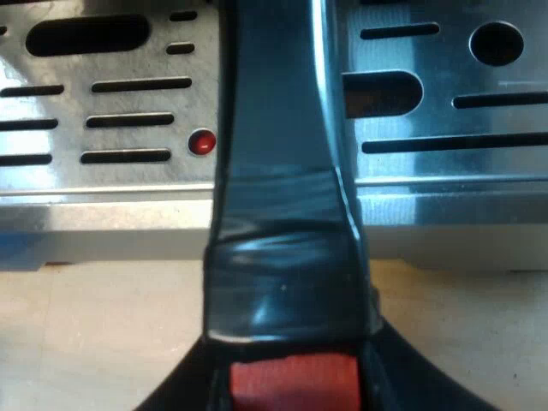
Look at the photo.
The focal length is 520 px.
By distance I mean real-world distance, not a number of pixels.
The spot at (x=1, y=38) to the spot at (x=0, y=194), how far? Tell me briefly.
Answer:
It comes to 71 millimetres.
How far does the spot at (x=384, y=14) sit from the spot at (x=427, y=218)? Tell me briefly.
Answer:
That's roughly 81 millimetres.
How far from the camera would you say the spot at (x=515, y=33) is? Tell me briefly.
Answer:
Close to 190 millimetres.
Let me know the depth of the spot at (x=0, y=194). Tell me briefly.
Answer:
The camera is 205 millimetres from the spot at (x=0, y=194).
